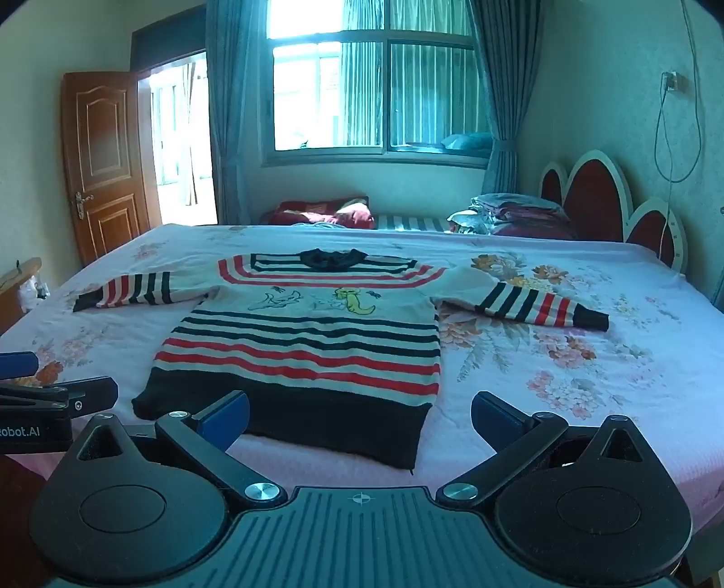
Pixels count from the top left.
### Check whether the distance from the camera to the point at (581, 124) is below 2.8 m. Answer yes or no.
Yes.

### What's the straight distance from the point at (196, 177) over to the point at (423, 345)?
The distance from the point at (196, 177) to the point at (423, 345) is 4.20 m.

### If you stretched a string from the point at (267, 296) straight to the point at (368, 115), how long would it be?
The vector from the point at (267, 296) to the point at (368, 115) has a length of 2.03 m.

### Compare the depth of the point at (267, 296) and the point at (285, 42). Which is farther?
From the camera's viewpoint, the farther of the point at (267, 296) and the point at (285, 42) is the point at (285, 42).

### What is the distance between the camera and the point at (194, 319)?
The point at (194, 319) is at a depth of 0.55 m.

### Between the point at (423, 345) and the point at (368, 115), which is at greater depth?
Ranking the point at (423, 345) and the point at (368, 115) by depth, the farther comes out as the point at (368, 115).

